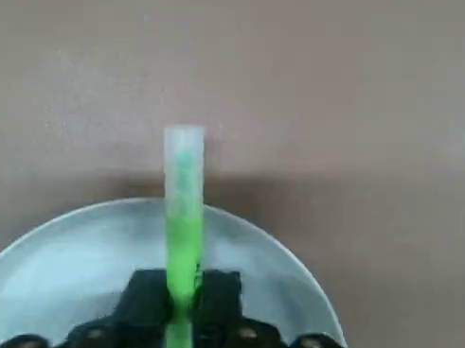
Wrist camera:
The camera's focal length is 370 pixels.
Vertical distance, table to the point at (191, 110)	0.0 centimetres
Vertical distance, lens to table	17.7 centimetres
